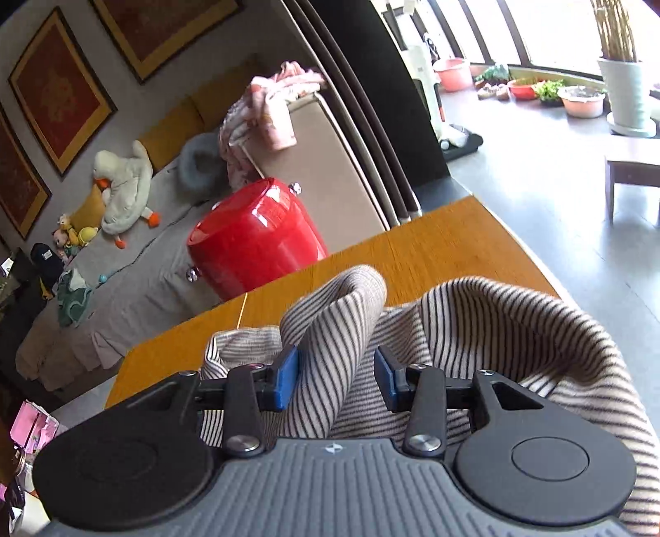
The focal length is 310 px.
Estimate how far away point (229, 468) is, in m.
0.048
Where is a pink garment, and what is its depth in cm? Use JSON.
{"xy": [262, 110], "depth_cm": 65.5}
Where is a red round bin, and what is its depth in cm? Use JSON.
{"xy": [260, 236], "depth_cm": 54.1}
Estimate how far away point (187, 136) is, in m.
1.348
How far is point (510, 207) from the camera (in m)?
1.035
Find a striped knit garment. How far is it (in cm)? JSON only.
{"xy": [473, 323], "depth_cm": 13.8}
